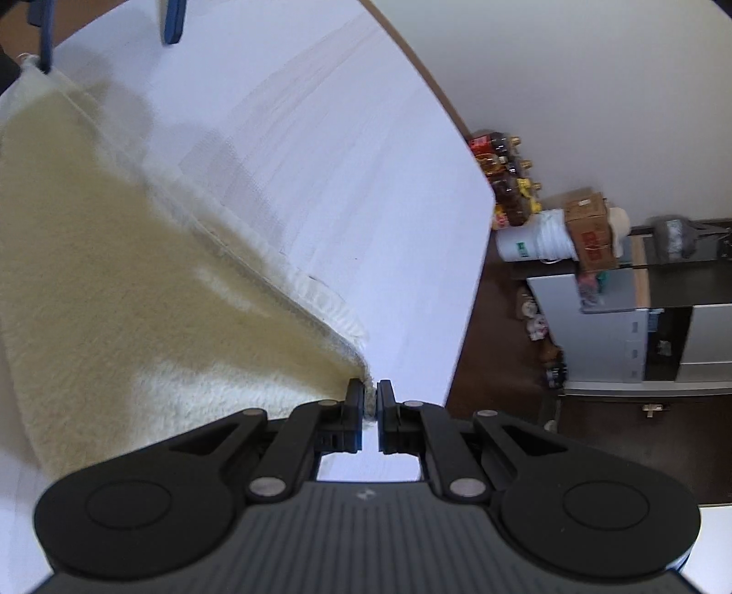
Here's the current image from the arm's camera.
At what distance from the camera does the spot at (189, 447) appear?
Answer: 0.07 m
How far off is the spot at (519, 175) from the spot at (269, 537)?
Answer: 1.77 m
When you look at this picture and think about how far things are from the camera, which would you say is nearer, the spot at (374, 464) or the spot at (485, 283)?
Answer: the spot at (374, 464)
closer one? the spot at (519, 175) / the spot at (269, 537)
Answer: the spot at (269, 537)
